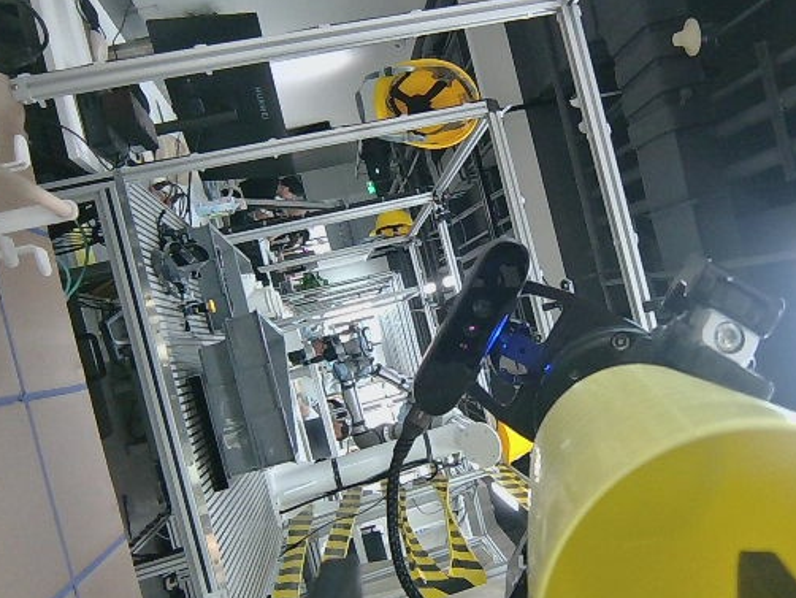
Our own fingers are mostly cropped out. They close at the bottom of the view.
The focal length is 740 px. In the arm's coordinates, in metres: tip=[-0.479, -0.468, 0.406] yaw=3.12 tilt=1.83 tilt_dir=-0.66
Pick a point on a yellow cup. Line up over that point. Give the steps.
Yellow cup: at (668, 471)
Going straight down, the gripper lands: left of the image
Offset right in the image ≈ -0.026 m, ignoring height (the point only appears right of the landing spot because of the viewpoint)
Offset up in the image ≈ 0.016 m
Image right, in the arm's axes = (cos(yaw), sin(yaw)) = (cos(3.12), sin(3.12)) = (-1.000, 0.022)
Image up, in the arm's axes = (-sin(yaw), cos(yaw)) = (-0.022, -1.000)
Move = offset right × image right + offset up × image up = -0.026 × (-1.000, 0.022) + 0.016 × (-0.022, -1.000) = (0.026, -0.017) m
Goal = tip + move = (-0.479, -0.468) + (0.026, -0.017) = (-0.453, -0.485) m
Distance to move = √(0.026² + (-0.017)²) = 0.031 m
Already lined up (within 0.02 m)? 0.031 ≥ 0.02, so no
